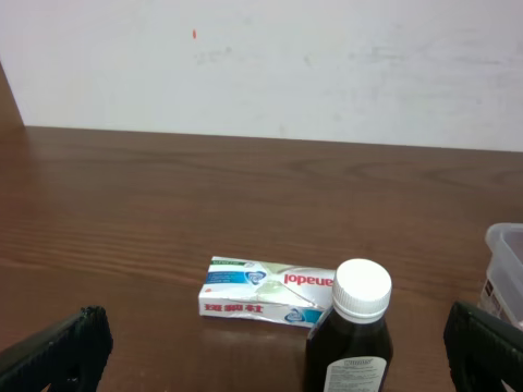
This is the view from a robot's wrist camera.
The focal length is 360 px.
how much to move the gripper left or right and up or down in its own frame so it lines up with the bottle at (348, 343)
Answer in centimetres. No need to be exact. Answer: right by 4 cm, down by 8 cm
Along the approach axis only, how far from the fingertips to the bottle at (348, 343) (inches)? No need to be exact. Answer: 3 in
